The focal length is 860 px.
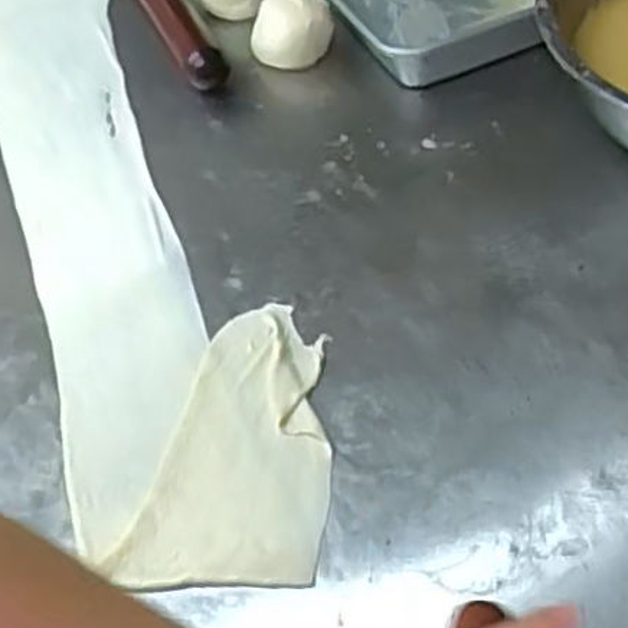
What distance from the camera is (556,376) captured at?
0.512m

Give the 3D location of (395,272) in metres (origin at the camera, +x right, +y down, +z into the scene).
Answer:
(0.057, -0.028, 0.589)

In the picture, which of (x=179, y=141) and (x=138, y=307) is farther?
(x=179, y=141)

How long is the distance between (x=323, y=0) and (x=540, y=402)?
429 millimetres

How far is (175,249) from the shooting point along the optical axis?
0.625 m

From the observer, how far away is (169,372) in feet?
1.869

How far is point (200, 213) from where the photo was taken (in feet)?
2.159

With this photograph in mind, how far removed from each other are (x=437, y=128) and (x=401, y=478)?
1.007 feet

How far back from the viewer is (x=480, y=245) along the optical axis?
0.589m

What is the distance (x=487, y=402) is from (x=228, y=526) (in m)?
0.165

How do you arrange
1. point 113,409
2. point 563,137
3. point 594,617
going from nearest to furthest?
point 594,617
point 113,409
point 563,137

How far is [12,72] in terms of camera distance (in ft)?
2.752

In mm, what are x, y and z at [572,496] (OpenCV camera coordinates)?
(142, 100, 454)

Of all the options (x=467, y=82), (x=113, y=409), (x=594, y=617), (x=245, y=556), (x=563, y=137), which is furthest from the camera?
(x=467, y=82)

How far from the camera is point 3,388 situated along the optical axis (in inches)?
22.91

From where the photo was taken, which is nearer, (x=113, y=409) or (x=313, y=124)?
(x=113, y=409)

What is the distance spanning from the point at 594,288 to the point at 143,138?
397 mm

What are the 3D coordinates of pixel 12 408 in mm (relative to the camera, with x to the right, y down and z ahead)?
(-184, 59, 572)

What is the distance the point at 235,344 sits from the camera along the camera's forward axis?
1.847 feet

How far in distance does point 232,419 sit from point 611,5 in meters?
0.450

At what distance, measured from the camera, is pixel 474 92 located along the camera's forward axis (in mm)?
700

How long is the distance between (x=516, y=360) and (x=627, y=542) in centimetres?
13.6

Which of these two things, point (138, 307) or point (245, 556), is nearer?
point (245, 556)
